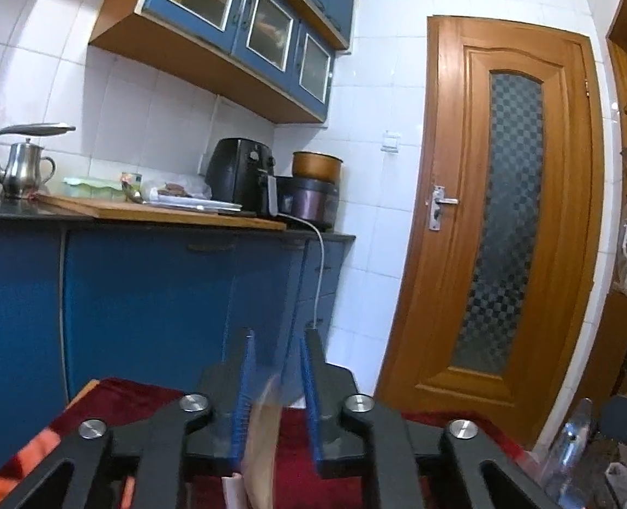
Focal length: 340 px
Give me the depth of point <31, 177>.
Looks like 0.649 m.
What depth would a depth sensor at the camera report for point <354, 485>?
0.273 m from the camera.
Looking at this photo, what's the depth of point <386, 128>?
Looks like 1.467 m.
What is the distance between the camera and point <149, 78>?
0.996 m from the camera.
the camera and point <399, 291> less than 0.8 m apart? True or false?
false
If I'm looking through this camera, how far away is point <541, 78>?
It's 1.084 m away.
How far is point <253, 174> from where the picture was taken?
The depth is 1.150 m.
